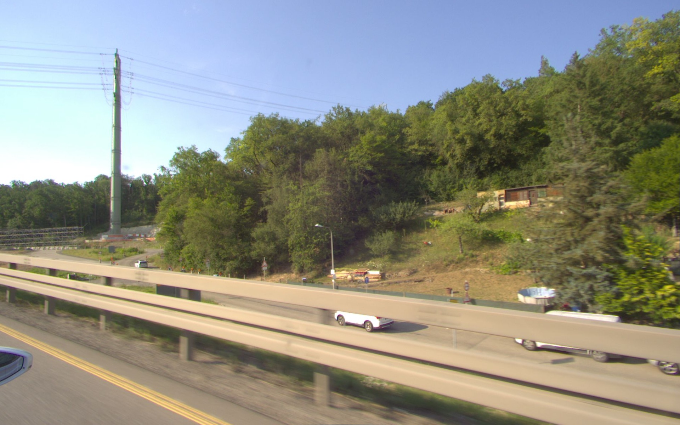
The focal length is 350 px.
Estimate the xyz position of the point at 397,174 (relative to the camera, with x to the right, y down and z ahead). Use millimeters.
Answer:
(10402, -7860, 63206)

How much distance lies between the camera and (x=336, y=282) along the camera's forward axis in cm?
4026

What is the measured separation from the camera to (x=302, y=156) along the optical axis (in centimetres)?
5787

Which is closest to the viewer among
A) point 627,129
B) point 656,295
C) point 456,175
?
point 656,295

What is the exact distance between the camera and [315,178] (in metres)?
54.0

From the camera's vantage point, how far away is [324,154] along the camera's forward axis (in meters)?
50.1

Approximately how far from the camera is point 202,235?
5233 centimetres

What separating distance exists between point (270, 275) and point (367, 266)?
14129 millimetres

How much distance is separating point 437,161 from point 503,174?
1205cm

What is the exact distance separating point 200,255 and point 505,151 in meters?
49.5

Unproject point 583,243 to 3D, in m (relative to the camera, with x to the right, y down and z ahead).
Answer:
(14.09, 1.35, 20.18)

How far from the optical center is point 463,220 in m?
48.8

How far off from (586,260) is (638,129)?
43.7 m

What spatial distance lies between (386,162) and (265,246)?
84.8ft

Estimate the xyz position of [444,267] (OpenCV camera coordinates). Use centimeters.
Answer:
(1178, 528, 3926)

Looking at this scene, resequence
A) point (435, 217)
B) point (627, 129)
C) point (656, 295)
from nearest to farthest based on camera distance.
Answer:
point (656, 295), point (627, 129), point (435, 217)

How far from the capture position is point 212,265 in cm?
5080

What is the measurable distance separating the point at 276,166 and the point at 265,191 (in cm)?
502

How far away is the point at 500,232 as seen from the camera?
132 ft

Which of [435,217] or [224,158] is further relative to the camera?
[224,158]

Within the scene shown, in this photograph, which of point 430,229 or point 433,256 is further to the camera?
point 430,229

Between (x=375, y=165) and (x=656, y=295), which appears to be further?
(x=375, y=165)

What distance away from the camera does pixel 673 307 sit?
16.8 m
